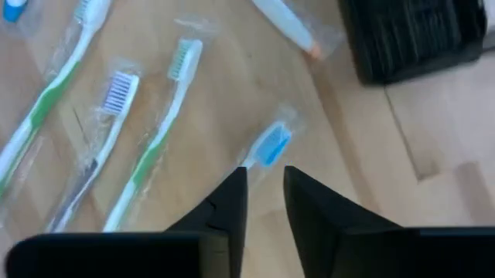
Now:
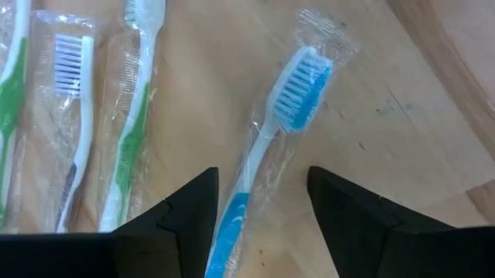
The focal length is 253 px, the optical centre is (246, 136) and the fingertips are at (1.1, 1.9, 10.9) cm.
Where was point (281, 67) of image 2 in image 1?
[260, 127]
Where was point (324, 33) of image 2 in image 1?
[290, 117]
